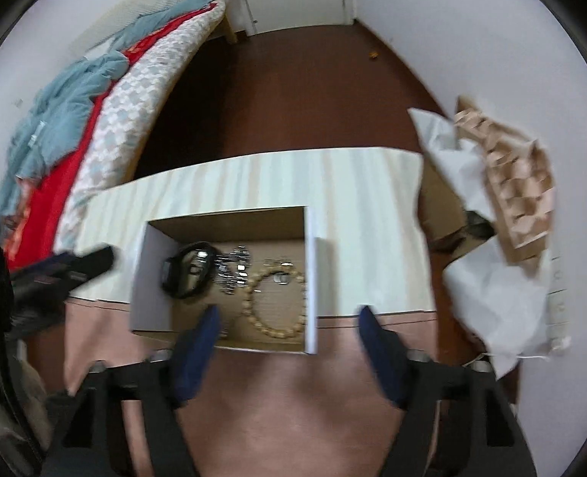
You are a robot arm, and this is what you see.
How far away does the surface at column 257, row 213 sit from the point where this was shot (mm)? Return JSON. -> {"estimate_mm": 209}
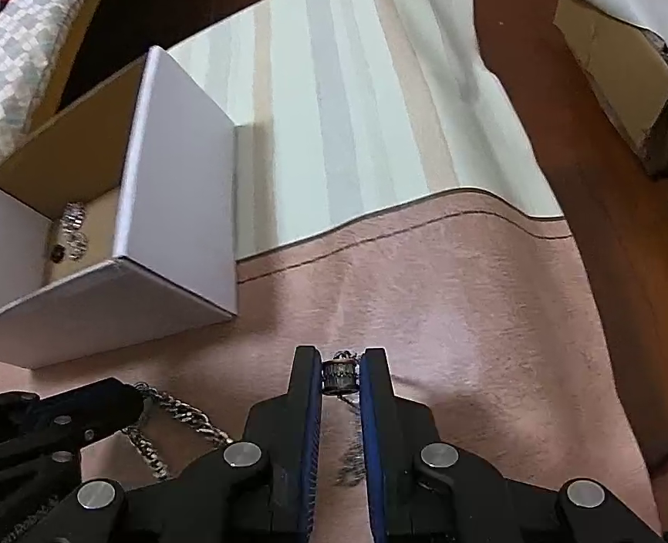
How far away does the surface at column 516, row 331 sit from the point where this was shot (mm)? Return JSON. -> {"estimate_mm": 162}
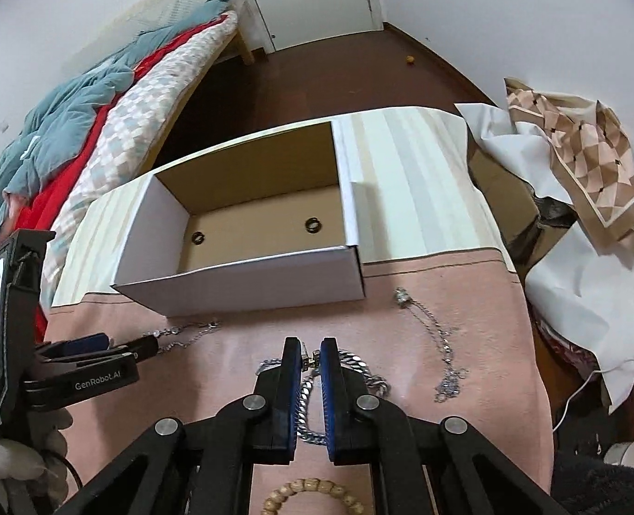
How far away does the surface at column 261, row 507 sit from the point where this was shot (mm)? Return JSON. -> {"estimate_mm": 137}
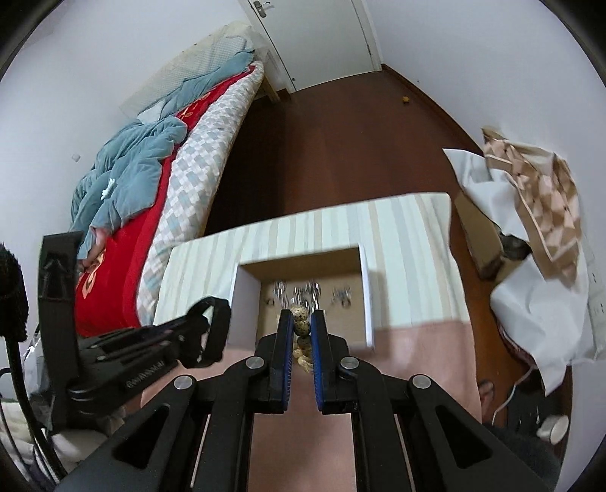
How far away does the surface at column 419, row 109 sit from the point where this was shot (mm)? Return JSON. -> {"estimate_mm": 1141}
